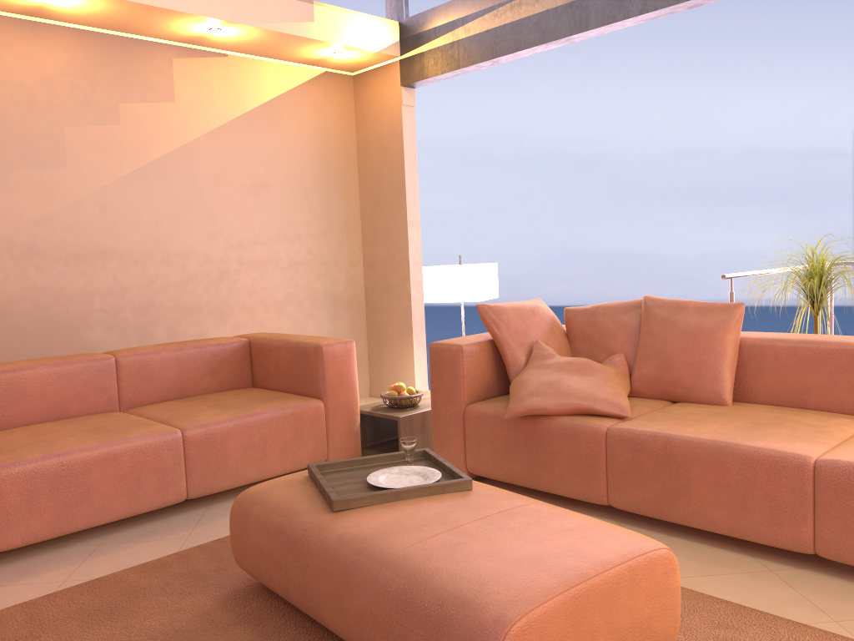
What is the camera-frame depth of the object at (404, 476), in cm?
236.9
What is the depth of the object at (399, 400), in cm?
402.0
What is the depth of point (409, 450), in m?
2.529
